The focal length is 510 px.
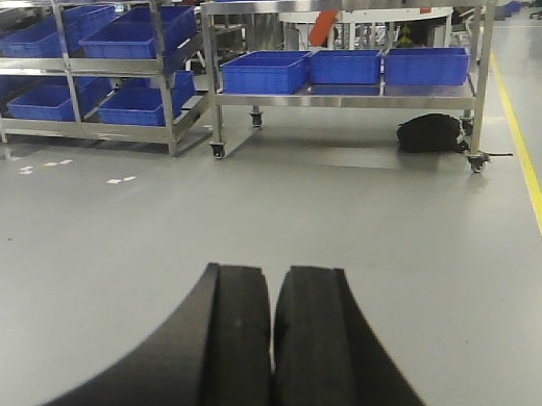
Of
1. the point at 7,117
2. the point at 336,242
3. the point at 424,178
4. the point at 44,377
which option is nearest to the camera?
the point at 44,377

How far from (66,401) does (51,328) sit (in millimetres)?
1703

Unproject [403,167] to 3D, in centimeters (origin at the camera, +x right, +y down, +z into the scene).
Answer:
(69.5, -18.9, 270.2)

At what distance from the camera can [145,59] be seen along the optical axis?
281.7 cm

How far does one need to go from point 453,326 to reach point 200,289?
1572 millimetres

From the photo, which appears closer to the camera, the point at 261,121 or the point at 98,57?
the point at 98,57

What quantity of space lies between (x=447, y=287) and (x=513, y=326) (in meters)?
0.237

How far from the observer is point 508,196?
2.317 m

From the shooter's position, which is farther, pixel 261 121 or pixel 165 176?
pixel 261 121

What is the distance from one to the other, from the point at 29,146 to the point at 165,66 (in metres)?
1.161

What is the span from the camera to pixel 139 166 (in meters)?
2.897

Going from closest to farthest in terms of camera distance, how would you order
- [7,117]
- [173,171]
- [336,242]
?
[336,242] < [173,171] < [7,117]

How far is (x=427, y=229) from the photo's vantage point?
207.9cm

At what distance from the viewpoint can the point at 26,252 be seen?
204.2cm

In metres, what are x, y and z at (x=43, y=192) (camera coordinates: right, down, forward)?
(-1.154, -0.056, 2.614)

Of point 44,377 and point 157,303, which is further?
point 157,303

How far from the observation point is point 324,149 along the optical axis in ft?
9.847

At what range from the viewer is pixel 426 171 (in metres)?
2.626

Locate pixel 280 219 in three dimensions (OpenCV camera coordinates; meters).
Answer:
(0.045, 0.069, 2.211)

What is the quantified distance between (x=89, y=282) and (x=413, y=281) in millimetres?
1122

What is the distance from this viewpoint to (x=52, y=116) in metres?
3.166

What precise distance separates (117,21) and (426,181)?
2.088m

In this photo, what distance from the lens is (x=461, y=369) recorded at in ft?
4.526
